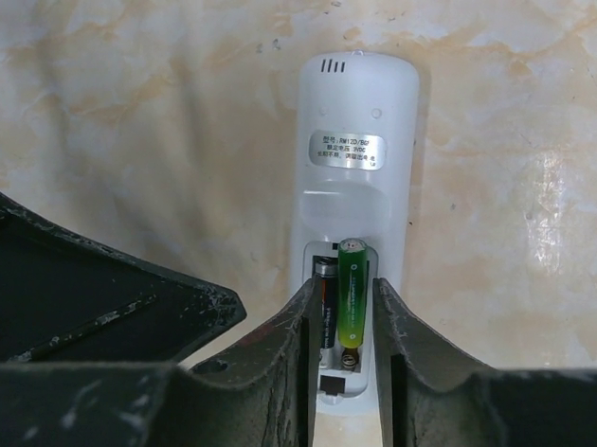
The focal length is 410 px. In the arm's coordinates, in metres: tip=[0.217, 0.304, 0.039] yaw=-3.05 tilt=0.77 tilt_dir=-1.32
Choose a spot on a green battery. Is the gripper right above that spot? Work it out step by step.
Green battery: at (353, 272)
Where the gripper would land: (347, 286)
Error right in the picture ≈ 0.003 m
Error up in the picture ≈ 0.006 m
Picture right, in the arm's axes = (cos(yaw), sin(yaw)) = (cos(-3.05), sin(-3.05)) = (-0.996, -0.091)
Picture up, in the arm's axes = (-sin(yaw), cos(yaw)) = (0.091, -0.996)
Move = error right * picture right + error up * picture up = 0.003 * (-0.996, -0.091) + 0.006 * (0.091, -0.996) = (-0.002, -0.006) m
Goal = tip + move = (0.217, 0.304) + (-0.002, -0.006) = (0.215, 0.298) m
Length of the move = sqrt((-0.002)^2 + (-0.006)^2) = 0.006 m
Lined up (within 0.02 m)? 0.006 < 0.02, so yes
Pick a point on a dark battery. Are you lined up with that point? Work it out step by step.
Dark battery: at (326, 264)
Where the gripper would land: (347, 286)
Error right in the picture ≈ -0.009 m
Error up in the picture ≈ 0.007 m
Picture right, in the arm's axes = (cos(yaw), sin(yaw)) = (cos(-3.05), sin(-3.05)) = (-0.996, -0.091)
Picture up, in the arm's axes = (-sin(yaw), cos(yaw)) = (0.091, -0.996)
Move = error right * picture right + error up * picture up = -0.009 * (-0.996, -0.091) + 0.007 * (0.091, -0.996) = (0.010, -0.006) m
Goal = tip + move = (0.217, 0.304) + (0.010, -0.006) = (0.227, 0.298) m
Length of the move = sqrt(0.010^2 + (-0.006)^2) = 0.012 m
Lined up (within 0.02 m)? 0.012 < 0.02, so yes
